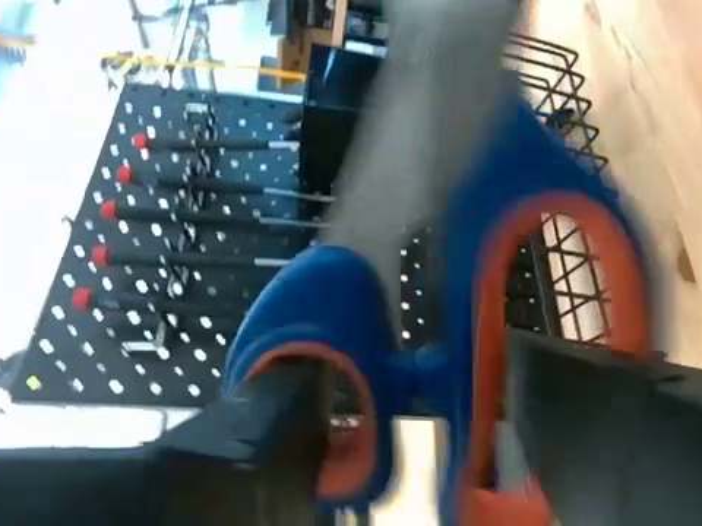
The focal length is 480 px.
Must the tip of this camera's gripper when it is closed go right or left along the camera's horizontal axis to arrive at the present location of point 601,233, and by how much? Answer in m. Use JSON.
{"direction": "right", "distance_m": 0.034}

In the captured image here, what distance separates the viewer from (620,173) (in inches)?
14.19

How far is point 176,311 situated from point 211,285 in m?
0.029

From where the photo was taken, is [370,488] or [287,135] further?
[287,135]

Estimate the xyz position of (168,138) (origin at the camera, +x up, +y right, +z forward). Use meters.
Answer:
(0.104, -0.151, 0.404)

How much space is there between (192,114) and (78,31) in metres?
3.146

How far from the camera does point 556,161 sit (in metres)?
0.096

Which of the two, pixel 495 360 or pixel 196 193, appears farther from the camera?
pixel 196 193

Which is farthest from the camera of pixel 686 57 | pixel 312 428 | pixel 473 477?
pixel 686 57

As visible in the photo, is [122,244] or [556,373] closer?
[556,373]

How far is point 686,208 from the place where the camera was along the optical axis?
290 mm

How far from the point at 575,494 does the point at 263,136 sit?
38.1 cm

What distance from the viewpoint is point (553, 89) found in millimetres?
468

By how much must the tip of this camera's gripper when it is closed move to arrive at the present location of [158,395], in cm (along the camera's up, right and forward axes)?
(-6.8, -14.4, 21.2)

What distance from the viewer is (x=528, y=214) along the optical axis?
96 mm

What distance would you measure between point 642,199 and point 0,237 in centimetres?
303.5

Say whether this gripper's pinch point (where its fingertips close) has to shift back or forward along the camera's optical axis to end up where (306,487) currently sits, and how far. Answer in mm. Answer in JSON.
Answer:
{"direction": "back", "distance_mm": 32}

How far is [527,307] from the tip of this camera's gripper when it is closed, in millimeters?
317

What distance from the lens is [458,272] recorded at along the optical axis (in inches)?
3.90

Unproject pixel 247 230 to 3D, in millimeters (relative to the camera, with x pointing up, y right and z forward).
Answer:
(25, -79, 372)

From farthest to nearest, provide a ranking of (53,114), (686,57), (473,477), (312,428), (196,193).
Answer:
(53,114), (196,193), (686,57), (473,477), (312,428)

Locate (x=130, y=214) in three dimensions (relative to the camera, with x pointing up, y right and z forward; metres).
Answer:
(0.037, -0.164, 0.365)

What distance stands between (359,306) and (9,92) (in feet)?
11.636

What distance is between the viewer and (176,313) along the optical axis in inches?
13.28

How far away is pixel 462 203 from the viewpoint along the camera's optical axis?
0.099 meters

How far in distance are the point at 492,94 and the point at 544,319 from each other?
0.336 meters

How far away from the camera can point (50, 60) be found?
292.5 centimetres
